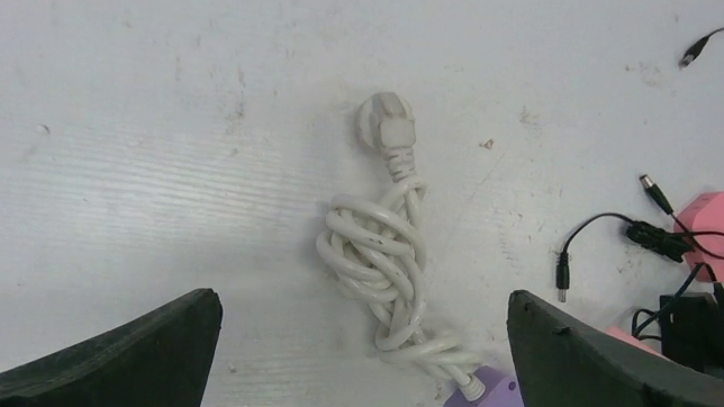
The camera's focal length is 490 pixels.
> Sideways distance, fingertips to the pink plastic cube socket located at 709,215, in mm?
261 millimeters to the right.
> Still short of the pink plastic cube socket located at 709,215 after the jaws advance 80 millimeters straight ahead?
Yes.
